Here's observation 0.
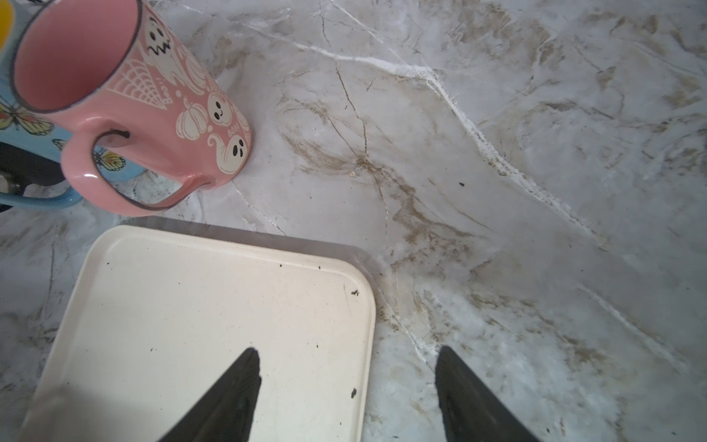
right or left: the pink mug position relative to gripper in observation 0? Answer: Left.
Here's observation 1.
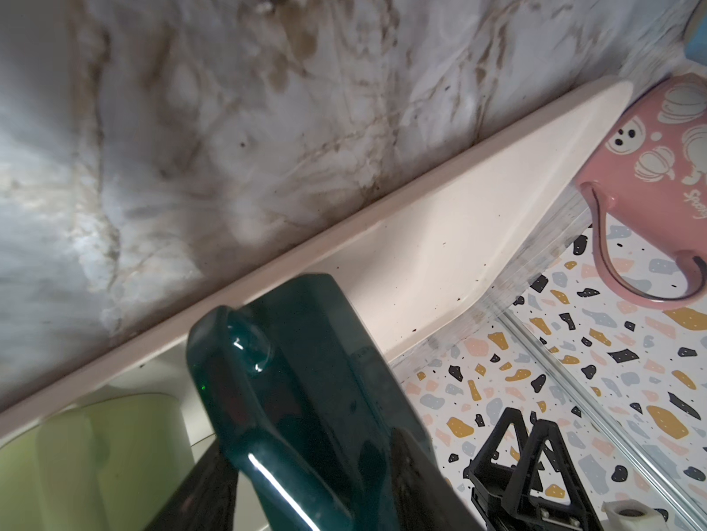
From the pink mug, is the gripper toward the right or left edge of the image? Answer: Left.
